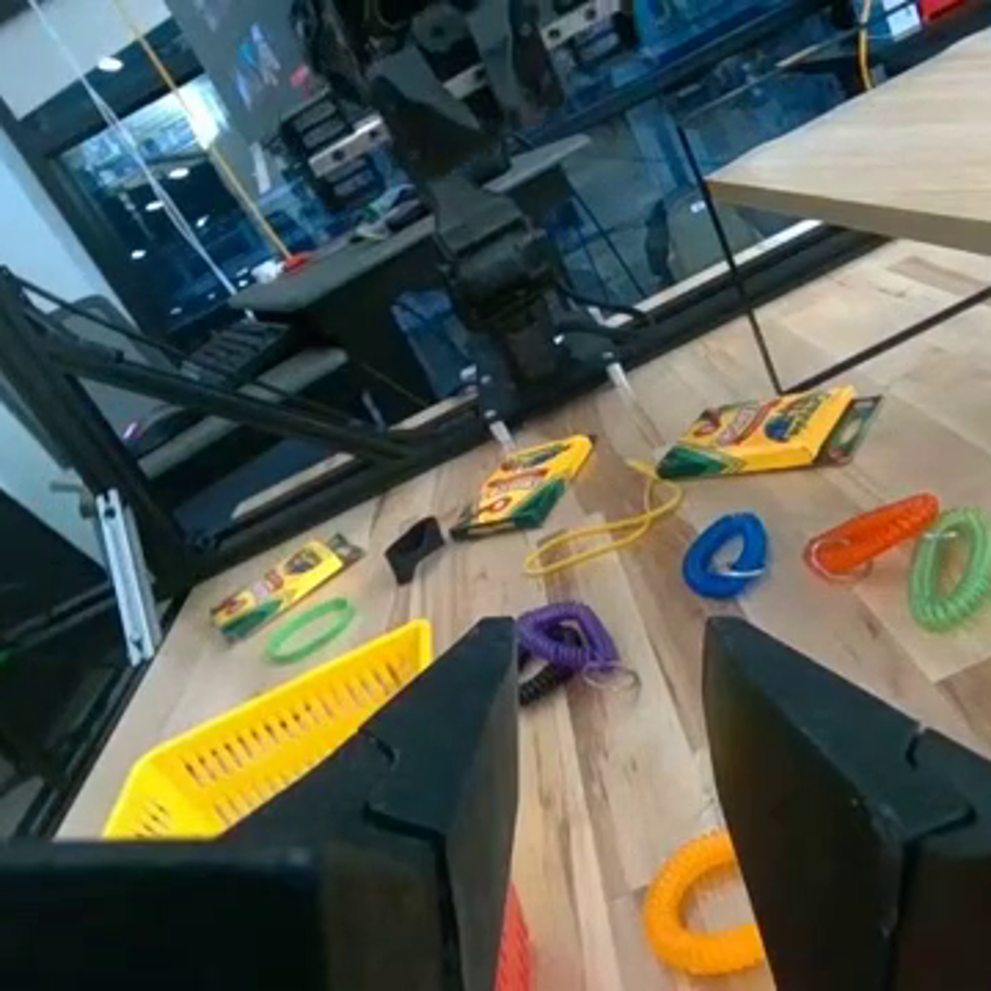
### up or down in the picture so the gripper points at the yellow basket at column 227, row 766
Down.

### In gripper-forward terms, how far away is the yellow basket at column 227, row 766 from the tips? Spell it out.
Two hundred forty millimetres.

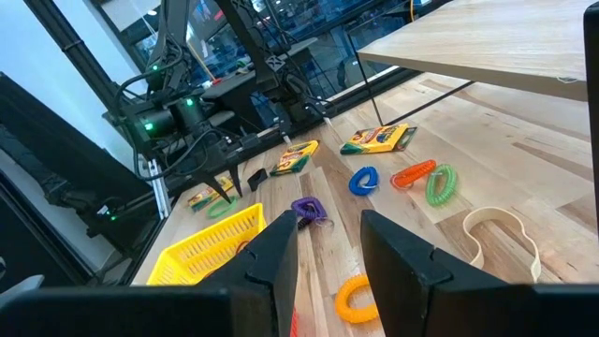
### In gripper-forward terms, how far away is the purple coil at column 306, row 206 from the tips? Spell it out.
Two hundred eighty-three millimetres.

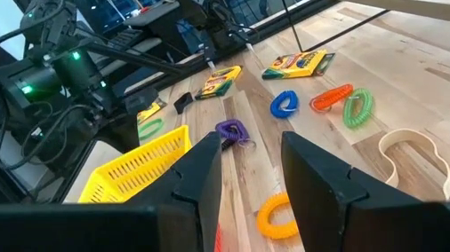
### In gripper-forward terms, how far away is the yellow basket at column 119, row 179 from the tips? Spell it out.
Two hundred forty millimetres.

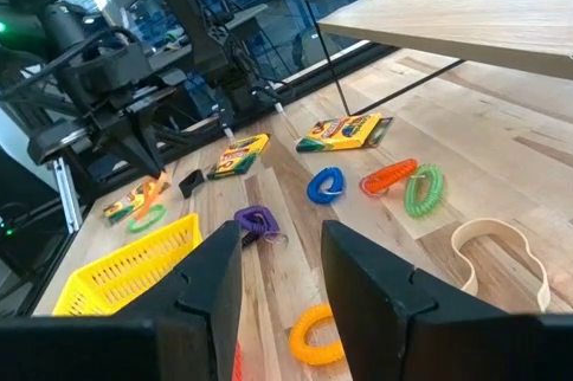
### In gripper-forward terms, how far away is the purple coil at column 256, row 219 from the tips? Spell it out.
Two hundred seventy-nine millimetres.

